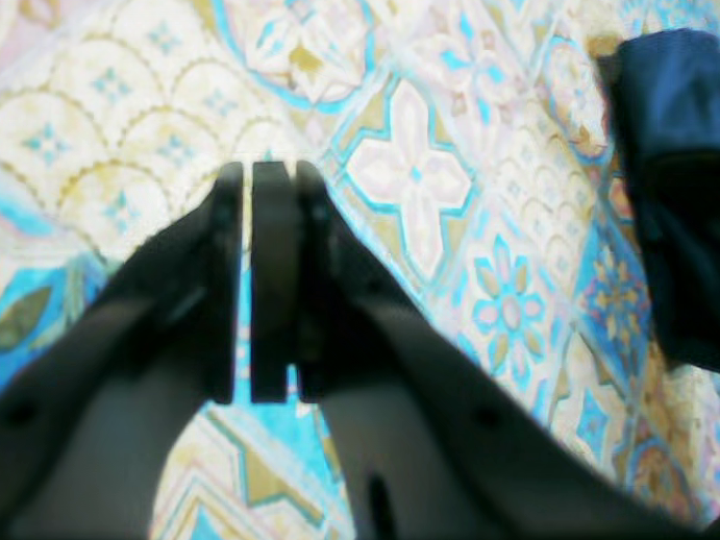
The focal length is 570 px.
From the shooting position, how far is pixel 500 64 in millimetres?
330

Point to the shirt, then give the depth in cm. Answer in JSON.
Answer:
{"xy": [695, 113], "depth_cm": 44.5}

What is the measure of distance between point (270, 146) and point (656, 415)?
31.2cm

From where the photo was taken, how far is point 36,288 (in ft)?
0.449

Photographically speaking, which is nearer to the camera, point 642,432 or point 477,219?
point 477,219

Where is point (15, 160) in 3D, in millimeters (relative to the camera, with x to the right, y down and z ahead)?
(-92, -29, 137)

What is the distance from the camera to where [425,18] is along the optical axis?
284 mm

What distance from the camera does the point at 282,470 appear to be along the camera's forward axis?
18.6cm

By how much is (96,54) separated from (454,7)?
0.691 feet

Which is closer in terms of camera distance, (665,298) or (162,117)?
(162,117)

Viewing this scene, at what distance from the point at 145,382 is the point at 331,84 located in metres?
0.179

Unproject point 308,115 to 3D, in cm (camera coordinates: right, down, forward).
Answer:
(-2.0, -6.0, 21.7)

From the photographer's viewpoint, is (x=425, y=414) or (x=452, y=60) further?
(x=452, y=60)

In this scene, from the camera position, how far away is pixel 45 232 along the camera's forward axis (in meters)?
0.140

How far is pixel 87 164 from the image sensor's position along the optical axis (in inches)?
5.94

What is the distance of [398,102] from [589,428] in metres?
0.201

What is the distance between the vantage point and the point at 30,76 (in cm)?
14.2

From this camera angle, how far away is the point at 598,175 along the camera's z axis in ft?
1.293
